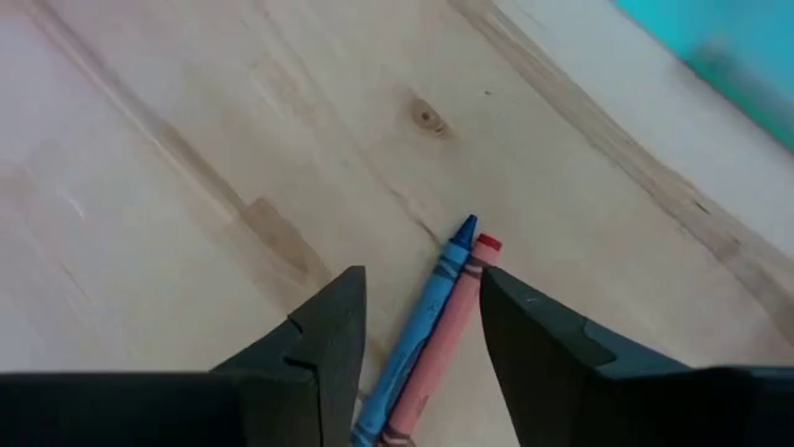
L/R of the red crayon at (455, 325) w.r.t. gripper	Right.
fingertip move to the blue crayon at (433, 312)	0.3 cm to the right, 2.0 cm down, 2.0 cm forward.
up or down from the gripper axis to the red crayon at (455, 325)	Down.
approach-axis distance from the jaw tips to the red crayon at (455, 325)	1.9 cm.
